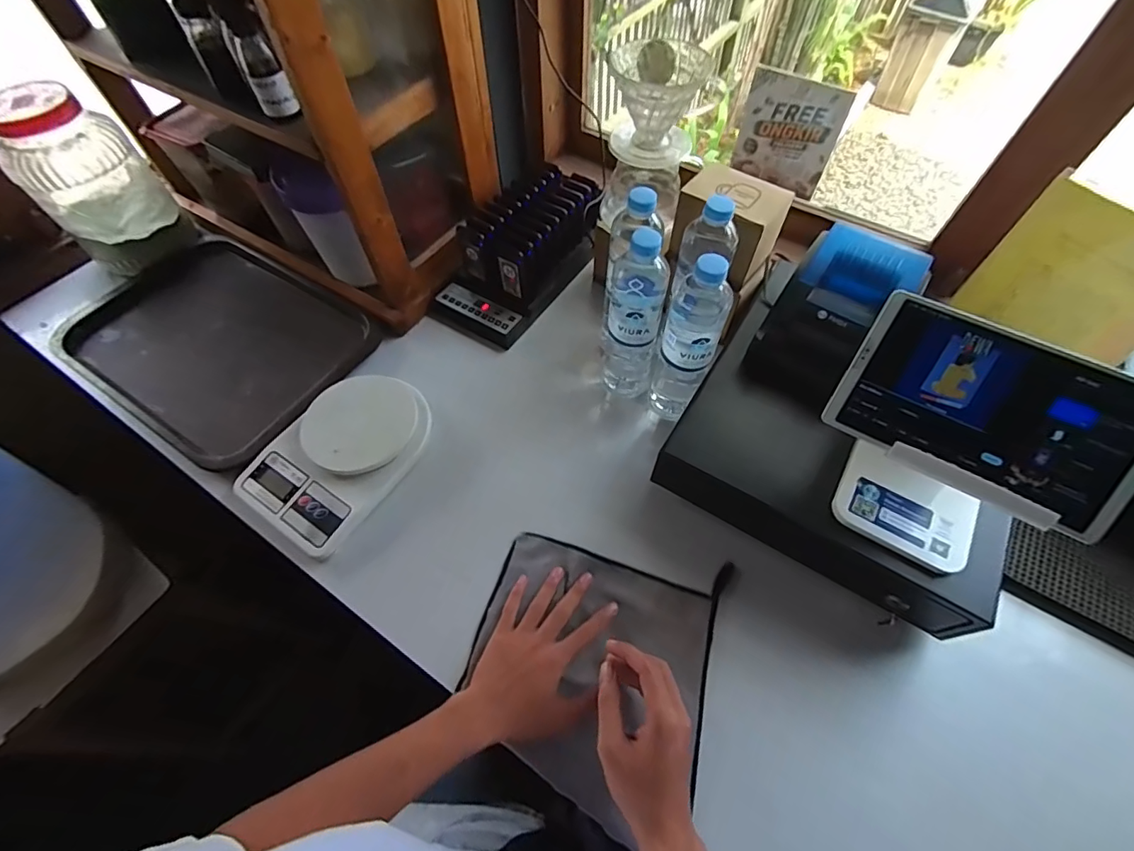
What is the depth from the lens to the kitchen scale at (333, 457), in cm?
59.4
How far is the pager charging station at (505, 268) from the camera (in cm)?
74.1
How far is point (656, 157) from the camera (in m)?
0.57
